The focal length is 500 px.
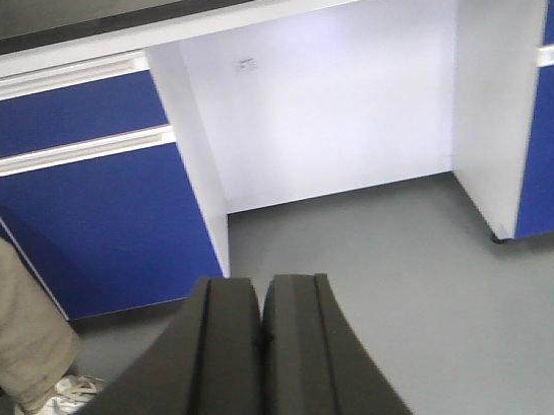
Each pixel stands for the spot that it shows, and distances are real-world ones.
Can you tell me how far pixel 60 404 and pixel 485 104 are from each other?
1.113m

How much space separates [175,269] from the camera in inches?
44.96

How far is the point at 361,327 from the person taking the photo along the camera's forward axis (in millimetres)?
1151

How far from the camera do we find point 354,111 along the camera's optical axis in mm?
1309

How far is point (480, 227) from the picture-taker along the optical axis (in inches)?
51.53

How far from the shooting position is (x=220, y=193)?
4.474 ft

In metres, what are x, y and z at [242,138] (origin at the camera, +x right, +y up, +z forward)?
(-0.091, 0.185, 1.327)

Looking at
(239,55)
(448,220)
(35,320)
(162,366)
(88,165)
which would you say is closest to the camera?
(162,366)

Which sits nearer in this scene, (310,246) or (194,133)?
(194,133)

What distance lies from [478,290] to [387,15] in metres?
0.665

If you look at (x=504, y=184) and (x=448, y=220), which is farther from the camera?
(x=448, y=220)

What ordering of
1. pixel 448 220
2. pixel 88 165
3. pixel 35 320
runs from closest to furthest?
pixel 88 165
pixel 35 320
pixel 448 220

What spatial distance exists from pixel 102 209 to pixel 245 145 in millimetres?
463

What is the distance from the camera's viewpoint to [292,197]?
147.4cm

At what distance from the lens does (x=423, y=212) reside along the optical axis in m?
1.382

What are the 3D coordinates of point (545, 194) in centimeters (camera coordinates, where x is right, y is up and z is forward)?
(57.1, 2.9, 108.9)

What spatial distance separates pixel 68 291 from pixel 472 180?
104.2cm

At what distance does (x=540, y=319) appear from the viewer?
108.6 centimetres

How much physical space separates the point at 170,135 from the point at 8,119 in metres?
0.279

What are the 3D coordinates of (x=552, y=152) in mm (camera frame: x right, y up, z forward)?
(549, 110, 1016)

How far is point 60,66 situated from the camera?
80.8 centimetres

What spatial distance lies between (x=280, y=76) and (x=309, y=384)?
119.6 cm

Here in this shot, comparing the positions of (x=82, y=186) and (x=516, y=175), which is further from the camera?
(x=516, y=175)
